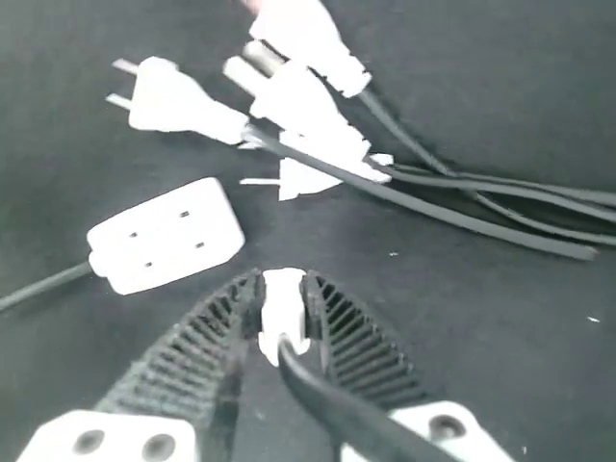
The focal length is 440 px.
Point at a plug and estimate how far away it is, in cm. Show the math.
Position in the image: (281, 308)
Edges: (261, 318), (305, 316)
Apparent size = sqrt((305 - 261)^2 + (318 - 316)^2) = 44 px
Real size: about 1.2 cm
Distance = focal length * real size / apparent size = 440 * 1.2 / 44 = 12.0 cm
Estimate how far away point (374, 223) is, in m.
0.16
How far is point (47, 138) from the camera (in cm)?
17.1
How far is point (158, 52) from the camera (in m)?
0.16
